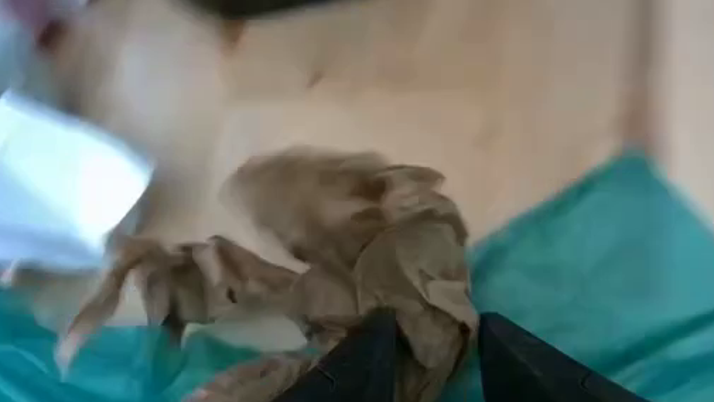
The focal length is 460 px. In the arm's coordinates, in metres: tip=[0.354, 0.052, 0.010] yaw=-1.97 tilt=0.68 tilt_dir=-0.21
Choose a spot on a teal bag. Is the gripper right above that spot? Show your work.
Teal bag: at (622, 295)
Where the gripper would land: (442, 336)
Error right in the image ≈ 0.046 m
Error up in the image ≈ 0.012 m
Image right, in the arm's axes = (cos(yaw), sin(yaw)) = (cos(-1.97), sin(-1.97)) = (-0.389, -0.921)
Image up, in the arm's axes = (-sin(yaw), cos(yaw)) = (0.921, -0.389)
Move = error right * image right + error up * image up = 0.046 * (-0.389, -0.921) + 0.012 * (0.921, -0.389) = (-0.007, -0.047) m
New position = tip + move = (0.354, 0.052) + (-0.007, -0.047) = (0.347, 0.005) m
Length of the move = sqrt((-0.007)^2 + (-0.047)^2) = 0.048 m
Lined up (within 0.02 m)? 0.048 >= 0.02, so no
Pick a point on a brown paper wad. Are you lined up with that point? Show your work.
Brown paper wad: at (352, 245)
Where the gripper would land: (442, 336)
Error right in the image ≈ -0.023 m
Error up in the image ≈ 0.025 m
Image right, in the arm's axes = (cos(yaw), sin(yaw)) = (cos(-1.97), sin(-1.97)) = (-0.389, -0.921)
Image up, in the arm's axes = (-sin(yaw), cos(yaw)) = (0.921, -0.389)
Move = error right * image right + error up * image up = -0.023 * (-0.389, -0.921) + 0.025 * (0.921, -0.389) = (0.032, 0.011) m
New position = tip + move = (0.354, 0.052) + (0.032, 0.011) = (0.386, 0.063) m
Length of the move = sqrt(0.032^2 + 0.011^2) = 0.034 m
Lined up (within 0.02 m)? 0.034 >= 0.02, so no
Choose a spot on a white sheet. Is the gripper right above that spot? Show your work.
White sheet: at (36, 188)
Where the gripper would land: (442, 336)
Error right in the image ≈ -0.118 m
Error up in the image ≈ 0.045 m
Image right, in the arm's axes = (cos(yaw), sin(yaw)) = (cos(-1.97), sin(-1.97)) = (-0.389, -0.921)
Image up, in the arm's axes = (-sin(yaw), cos(yaw)) = (0.921, -0.389)
Move = error right * image right + error up * image up = -0.118 * (-0.389, -0.921) + 0.045 * (0.921, -0.389) = (0.087, 0.091) m
New position = tip + move = (0.354, 0.052) + (0.087, 0.091) = (0.441, 0.143) m
Length of the move = sqrt(0.087^2 + 0.091^2) = 0.126 m
Lined up (within 0.02 m)? 0.126 >= 0.02, so no
